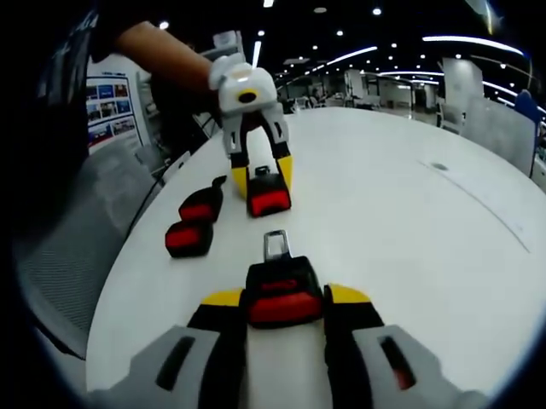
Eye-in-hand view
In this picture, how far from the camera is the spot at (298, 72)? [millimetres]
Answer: 4835 mm
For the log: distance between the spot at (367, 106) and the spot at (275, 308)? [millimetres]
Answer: 5463 mm
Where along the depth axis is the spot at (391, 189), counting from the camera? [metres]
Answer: 0.221 m
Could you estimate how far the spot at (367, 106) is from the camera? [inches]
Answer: 157.5 in
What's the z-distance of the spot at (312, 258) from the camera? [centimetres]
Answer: 15.4 cm
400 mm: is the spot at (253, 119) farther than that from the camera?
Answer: no
